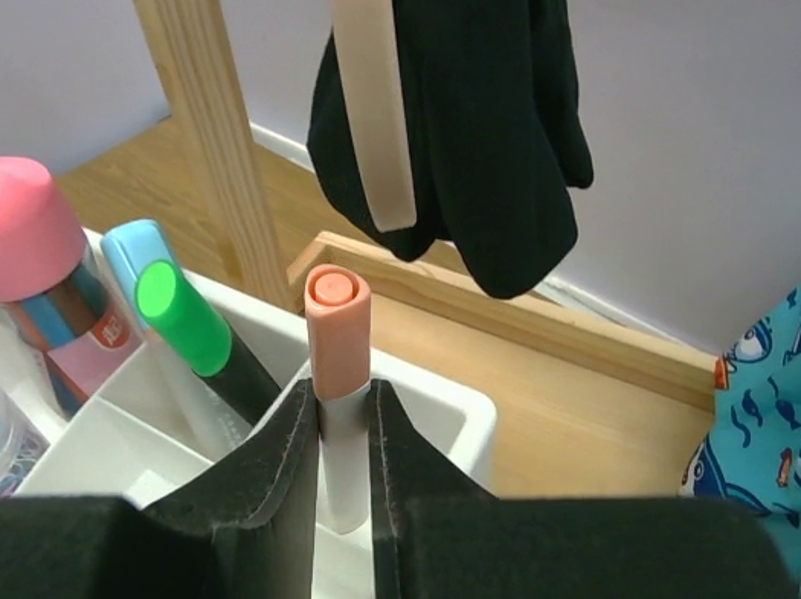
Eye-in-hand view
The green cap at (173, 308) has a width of 17 mm.
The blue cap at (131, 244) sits 219 mm from the camera.
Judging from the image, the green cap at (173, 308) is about 39 mm long.
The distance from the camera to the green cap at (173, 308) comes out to 178 mm.
